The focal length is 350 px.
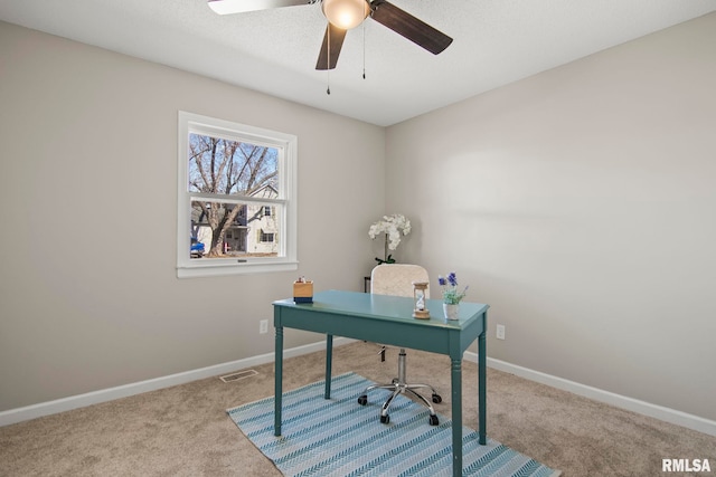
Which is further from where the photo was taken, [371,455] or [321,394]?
[321,394]

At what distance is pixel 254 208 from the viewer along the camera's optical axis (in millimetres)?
3330

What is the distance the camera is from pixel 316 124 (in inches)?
144

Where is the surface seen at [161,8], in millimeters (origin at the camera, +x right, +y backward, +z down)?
(-1169, -2068, -1373)

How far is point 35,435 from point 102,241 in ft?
4.02

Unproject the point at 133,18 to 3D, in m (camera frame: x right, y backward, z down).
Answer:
(-1.40, -2.17, -1.38)

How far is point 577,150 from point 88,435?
12.5 feet

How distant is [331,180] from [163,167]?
5.34 feet

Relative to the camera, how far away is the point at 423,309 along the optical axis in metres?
1.73

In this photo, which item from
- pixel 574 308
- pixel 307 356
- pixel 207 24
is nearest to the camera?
pixel 207 24

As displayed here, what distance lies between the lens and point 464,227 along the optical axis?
3436 millimetres

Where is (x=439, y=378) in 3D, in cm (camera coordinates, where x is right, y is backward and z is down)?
(67, -289, 116)

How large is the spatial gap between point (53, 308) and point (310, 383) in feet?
6.11

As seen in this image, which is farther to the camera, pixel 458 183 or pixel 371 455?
pixel 458 183

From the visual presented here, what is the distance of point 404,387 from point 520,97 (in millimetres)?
2576

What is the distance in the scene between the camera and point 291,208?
3.47 metres

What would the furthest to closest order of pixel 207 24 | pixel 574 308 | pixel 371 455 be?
1. pixel 574 308
2. pixel 207 24
3. pixel 371 455

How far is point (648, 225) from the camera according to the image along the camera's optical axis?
2.32 meters

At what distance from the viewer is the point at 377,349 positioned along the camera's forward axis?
3.66 meters

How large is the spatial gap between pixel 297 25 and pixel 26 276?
7.82 feet

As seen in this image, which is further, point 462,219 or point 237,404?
point 462,219

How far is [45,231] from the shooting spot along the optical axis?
230cm

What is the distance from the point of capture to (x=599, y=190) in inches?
100
